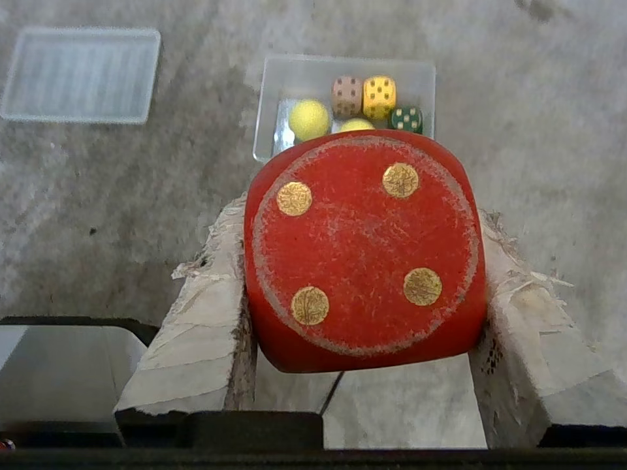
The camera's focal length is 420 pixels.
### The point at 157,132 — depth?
73.4 cm from the camera.

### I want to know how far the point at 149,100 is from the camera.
Looks like 74.5 cm.

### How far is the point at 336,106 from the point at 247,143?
I'd say 16.4 cm.

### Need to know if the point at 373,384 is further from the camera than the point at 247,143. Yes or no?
No.

